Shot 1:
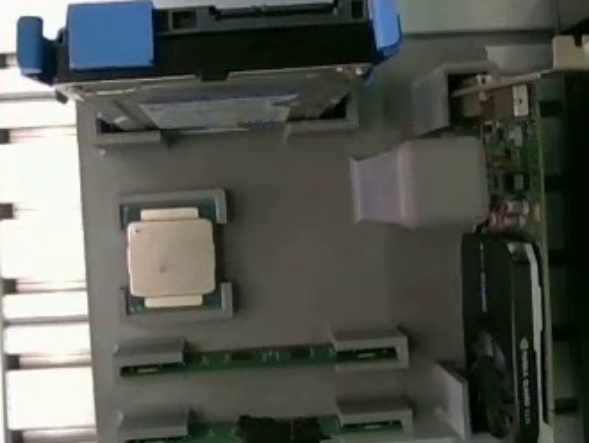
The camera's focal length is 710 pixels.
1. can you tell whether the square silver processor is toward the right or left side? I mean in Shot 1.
Left.
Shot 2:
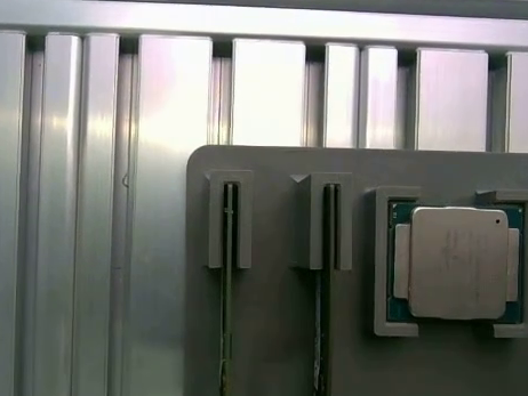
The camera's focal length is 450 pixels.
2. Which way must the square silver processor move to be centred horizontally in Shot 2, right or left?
Left.
